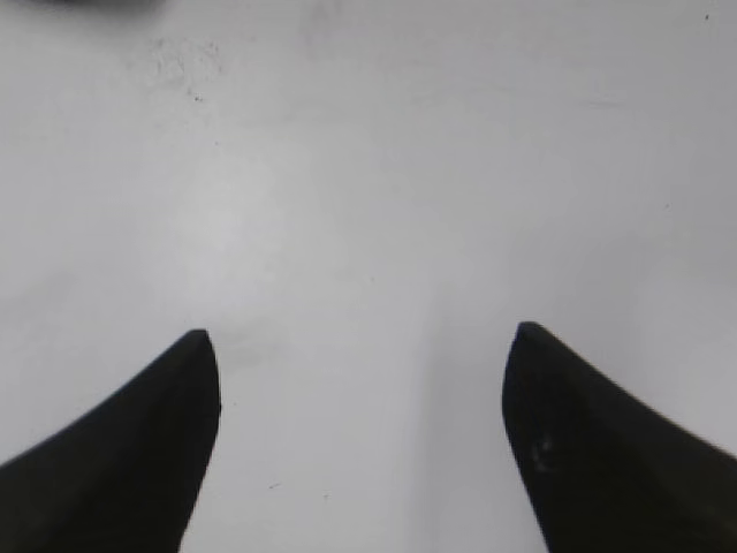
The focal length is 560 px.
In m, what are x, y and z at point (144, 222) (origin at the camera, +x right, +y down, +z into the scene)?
(-0.142, -0.020, 0.356)

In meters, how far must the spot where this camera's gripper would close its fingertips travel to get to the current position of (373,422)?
0.240

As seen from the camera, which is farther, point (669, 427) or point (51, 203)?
point (51, 203)

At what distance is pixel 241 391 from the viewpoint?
350mm

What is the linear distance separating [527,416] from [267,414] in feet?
0.873

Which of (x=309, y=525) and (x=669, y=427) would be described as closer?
(x=669, y=427)

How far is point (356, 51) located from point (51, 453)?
0.328 metres

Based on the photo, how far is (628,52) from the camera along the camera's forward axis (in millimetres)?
361

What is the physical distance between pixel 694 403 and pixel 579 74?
216 mm

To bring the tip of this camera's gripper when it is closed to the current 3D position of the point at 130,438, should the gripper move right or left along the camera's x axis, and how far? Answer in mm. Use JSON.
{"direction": "left", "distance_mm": 32}

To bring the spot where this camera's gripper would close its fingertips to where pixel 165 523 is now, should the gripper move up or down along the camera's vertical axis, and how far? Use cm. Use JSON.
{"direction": "down", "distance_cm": 1.7}

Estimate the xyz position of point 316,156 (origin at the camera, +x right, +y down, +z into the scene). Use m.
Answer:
(-0.035, -0.063, 0.358)

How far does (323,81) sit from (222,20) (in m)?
0.075

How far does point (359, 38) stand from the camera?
36.2 centimetres

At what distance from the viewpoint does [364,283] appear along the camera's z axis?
1.159ft

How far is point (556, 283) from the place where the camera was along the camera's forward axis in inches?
13.90

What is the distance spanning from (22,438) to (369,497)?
0.215 meters

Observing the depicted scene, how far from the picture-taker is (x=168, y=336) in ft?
1.154

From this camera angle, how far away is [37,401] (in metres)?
0.349

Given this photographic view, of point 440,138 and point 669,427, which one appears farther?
point 440,138

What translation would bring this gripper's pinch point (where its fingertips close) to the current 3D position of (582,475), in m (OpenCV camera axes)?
(0.034, 0.008, -0.033)

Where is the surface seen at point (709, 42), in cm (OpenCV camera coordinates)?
(21.5, -13.5, 36.1)

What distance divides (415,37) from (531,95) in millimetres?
82

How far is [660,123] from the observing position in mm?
358

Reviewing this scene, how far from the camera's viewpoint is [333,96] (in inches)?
14.17
